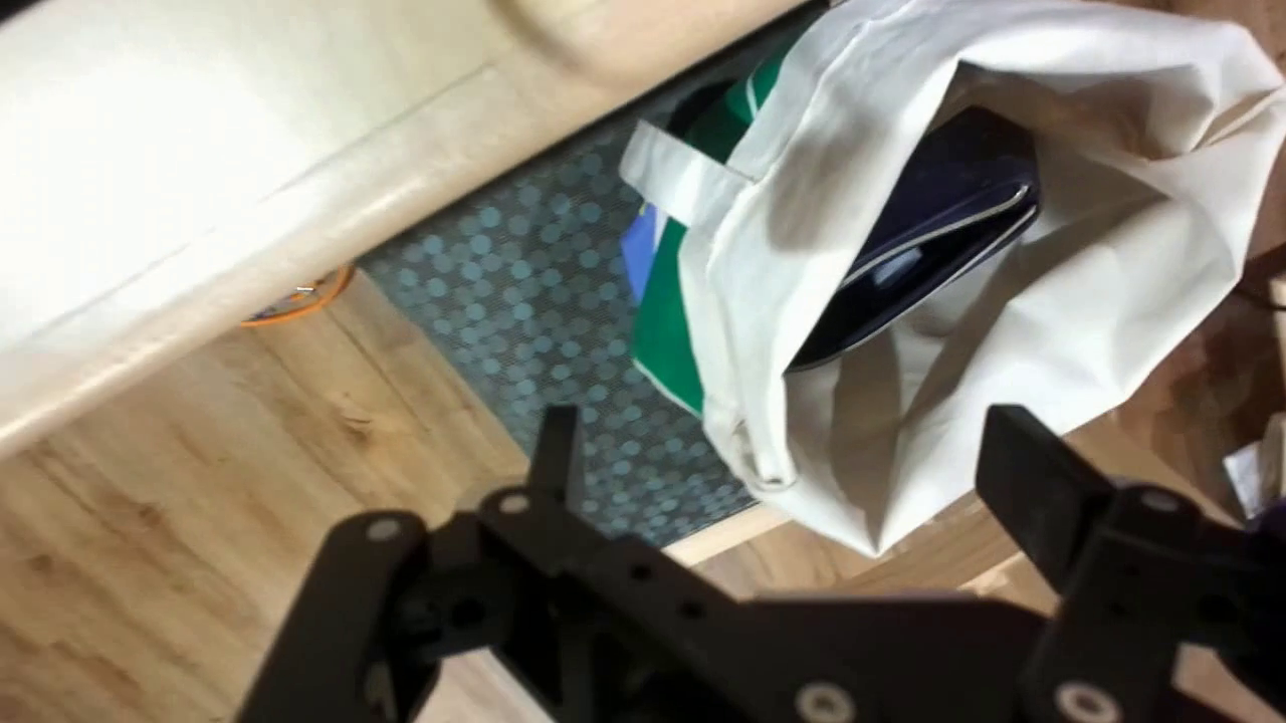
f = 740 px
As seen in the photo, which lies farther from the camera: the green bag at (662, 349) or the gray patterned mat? the gray patterned mat
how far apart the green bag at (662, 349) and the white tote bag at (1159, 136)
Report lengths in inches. roughly 10.3 inches
